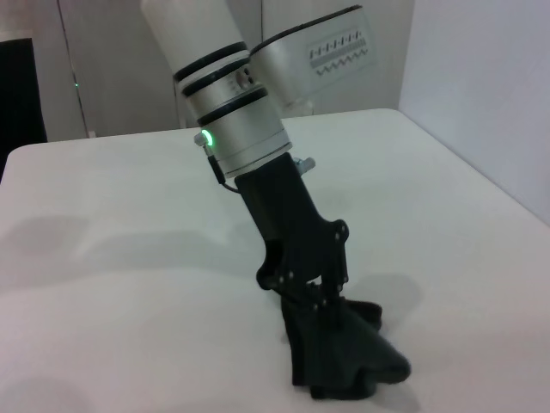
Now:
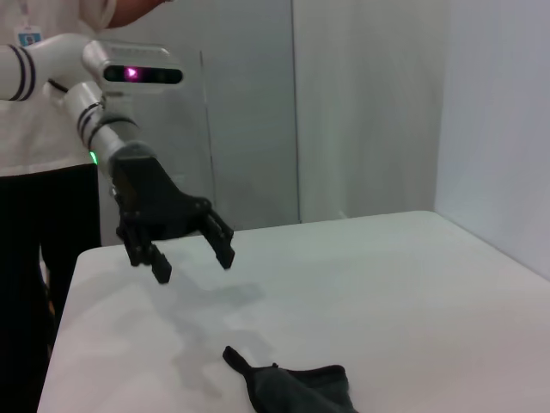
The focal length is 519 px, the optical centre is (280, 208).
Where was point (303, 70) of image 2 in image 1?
out of view
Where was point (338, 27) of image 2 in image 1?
out of view
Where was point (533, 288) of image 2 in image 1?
[489, 200]
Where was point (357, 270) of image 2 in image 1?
[311, 178]
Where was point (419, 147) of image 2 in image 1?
[390, 33]
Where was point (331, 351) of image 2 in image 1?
hidden
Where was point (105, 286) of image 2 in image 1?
[38, 192]
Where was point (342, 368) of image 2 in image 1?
hidden
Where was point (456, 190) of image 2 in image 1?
[423, 89]
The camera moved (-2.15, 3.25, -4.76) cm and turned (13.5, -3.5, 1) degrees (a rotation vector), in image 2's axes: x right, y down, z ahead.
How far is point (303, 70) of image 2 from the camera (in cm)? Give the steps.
Match in image 1: out of view, so can't triangulate
Estimated depth ≈ 185.8 cm
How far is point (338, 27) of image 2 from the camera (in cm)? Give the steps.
Match in image 1: out of view, so can't triangulate
Estimated depth ≈ 154.4 cm
